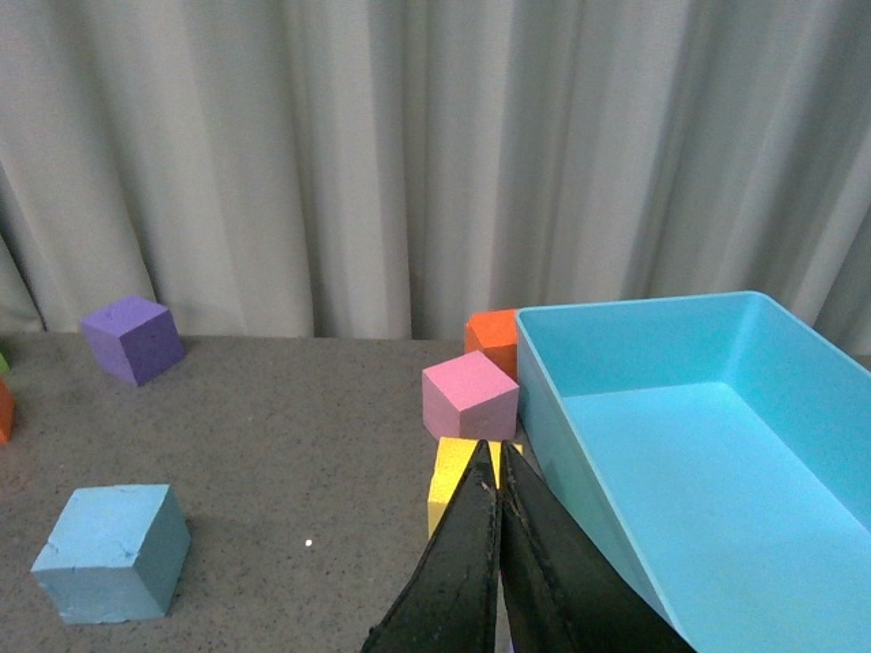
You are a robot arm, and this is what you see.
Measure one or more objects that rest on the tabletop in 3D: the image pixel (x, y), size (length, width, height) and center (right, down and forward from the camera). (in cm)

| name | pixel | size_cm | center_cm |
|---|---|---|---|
| light blue cube | [112, 554] | [6.2, 5.6, 6.3] | [-19.8, 14.7, 34.0] |

